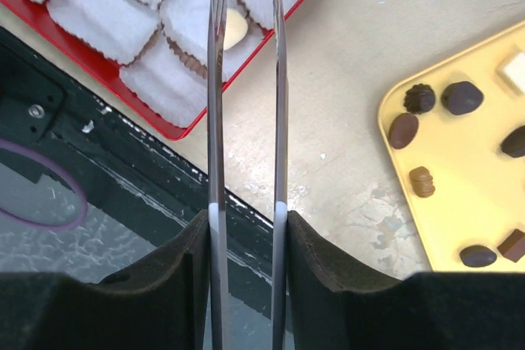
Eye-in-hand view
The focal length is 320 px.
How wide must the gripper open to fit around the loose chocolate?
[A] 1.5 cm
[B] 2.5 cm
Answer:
B
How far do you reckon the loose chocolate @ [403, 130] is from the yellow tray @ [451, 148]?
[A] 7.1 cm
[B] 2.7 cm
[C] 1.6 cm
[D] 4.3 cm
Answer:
A
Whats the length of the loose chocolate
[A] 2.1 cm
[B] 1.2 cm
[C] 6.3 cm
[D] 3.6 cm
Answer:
D
